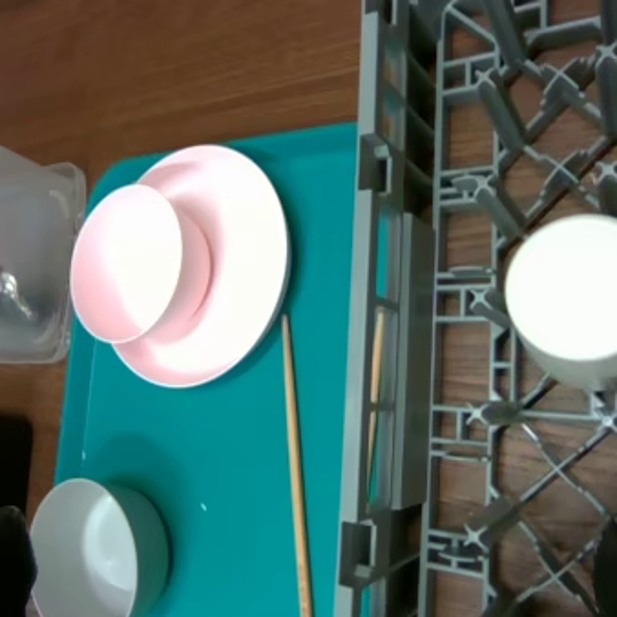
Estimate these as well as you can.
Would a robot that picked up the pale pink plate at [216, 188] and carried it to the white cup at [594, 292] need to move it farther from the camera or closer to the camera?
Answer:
Closer
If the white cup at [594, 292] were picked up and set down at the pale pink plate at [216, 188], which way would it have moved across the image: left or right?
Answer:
Left
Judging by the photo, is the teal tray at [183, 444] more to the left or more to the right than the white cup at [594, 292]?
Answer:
Left
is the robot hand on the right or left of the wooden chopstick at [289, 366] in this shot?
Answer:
Right
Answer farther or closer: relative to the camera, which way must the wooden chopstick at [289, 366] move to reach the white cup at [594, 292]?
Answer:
Closer
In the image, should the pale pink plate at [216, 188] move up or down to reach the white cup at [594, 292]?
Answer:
Down
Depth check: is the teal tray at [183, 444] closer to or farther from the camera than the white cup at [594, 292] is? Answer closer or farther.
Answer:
Farther
